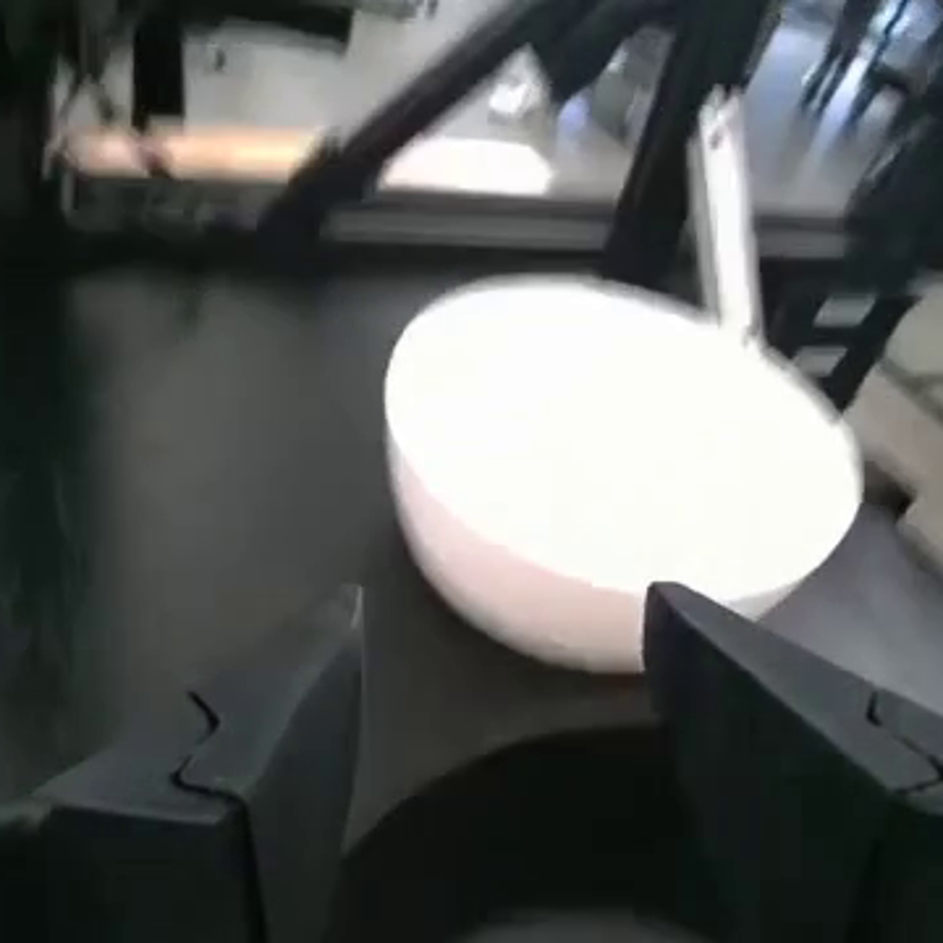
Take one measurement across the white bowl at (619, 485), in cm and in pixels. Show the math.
True span ≈ 15.7 cm
Opposite edges: (388, 474), (860, 474)
Span in the image = 860 - 388 = 472 px
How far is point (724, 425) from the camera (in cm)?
33.5
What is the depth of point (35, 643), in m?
0.255
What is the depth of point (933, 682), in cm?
31.1
